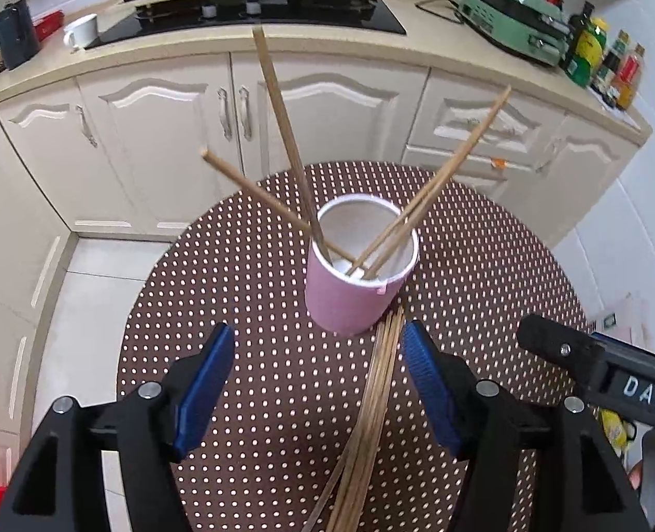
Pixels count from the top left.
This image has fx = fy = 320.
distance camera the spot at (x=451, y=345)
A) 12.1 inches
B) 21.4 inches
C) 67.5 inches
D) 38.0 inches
A

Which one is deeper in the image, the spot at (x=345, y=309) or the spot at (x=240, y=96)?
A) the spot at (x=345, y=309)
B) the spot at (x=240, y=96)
B

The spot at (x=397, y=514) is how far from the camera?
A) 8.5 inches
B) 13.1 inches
A

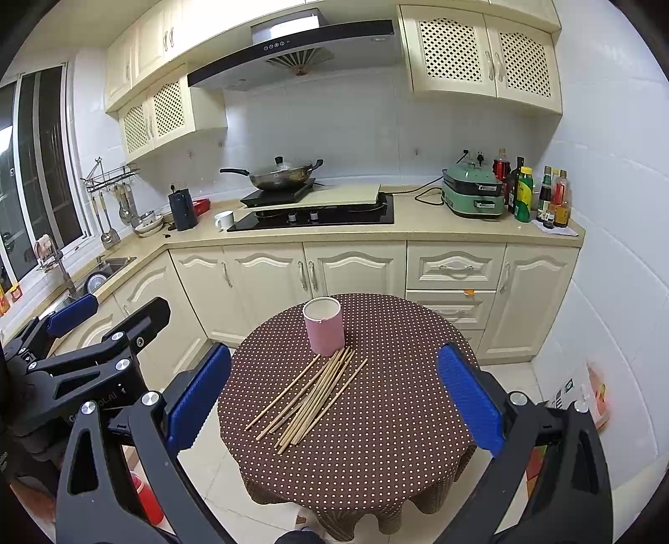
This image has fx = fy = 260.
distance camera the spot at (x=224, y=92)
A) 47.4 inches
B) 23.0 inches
A

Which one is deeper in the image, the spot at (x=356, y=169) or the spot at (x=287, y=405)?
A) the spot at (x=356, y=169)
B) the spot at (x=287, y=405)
A

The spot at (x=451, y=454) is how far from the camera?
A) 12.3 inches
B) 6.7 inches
A

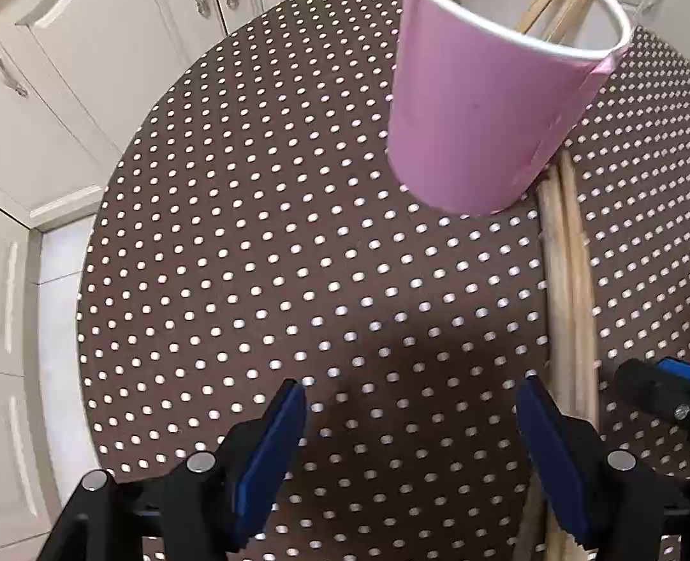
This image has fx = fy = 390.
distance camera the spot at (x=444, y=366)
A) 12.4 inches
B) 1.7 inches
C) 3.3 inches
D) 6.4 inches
D

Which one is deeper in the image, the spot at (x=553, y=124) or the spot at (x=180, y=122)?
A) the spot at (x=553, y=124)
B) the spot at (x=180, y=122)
B

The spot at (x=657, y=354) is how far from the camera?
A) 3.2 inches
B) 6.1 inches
B

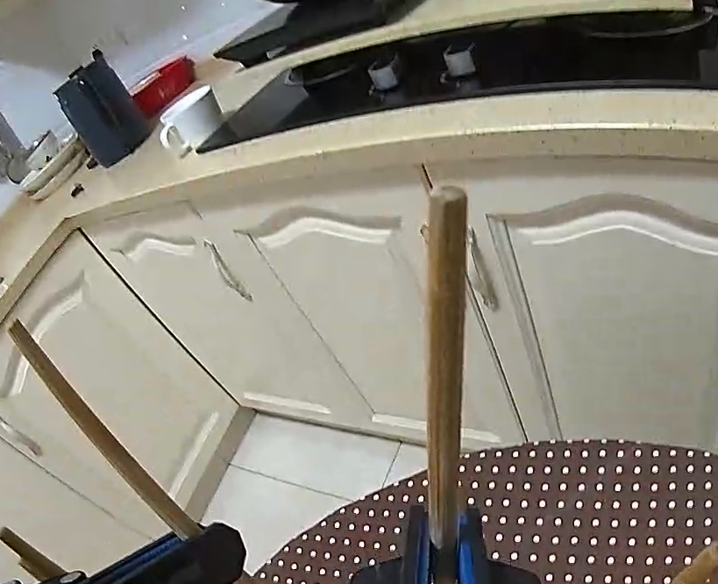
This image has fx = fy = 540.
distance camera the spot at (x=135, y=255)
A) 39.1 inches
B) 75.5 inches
A

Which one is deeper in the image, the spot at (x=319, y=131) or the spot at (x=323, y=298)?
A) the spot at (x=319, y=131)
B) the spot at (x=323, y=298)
B

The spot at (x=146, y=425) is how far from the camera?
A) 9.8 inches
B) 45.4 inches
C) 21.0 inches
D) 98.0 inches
B

